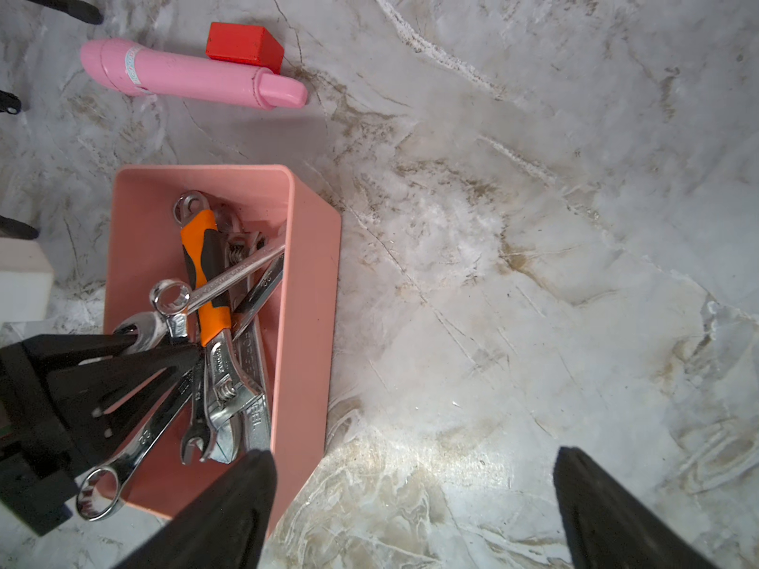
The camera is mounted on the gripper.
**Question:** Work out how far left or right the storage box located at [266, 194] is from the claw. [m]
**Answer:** From here, 0.123 meters to the left.

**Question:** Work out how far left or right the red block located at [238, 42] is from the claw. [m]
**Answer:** From here, 0.158 meters to the left.

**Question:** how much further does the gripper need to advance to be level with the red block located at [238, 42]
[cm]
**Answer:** 27.2 centimeters.

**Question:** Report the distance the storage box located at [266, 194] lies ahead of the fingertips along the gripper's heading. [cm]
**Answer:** Something like 19.7 centimeters.

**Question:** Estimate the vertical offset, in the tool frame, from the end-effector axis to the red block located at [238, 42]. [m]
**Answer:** The gripper should go 0.139 meters up.

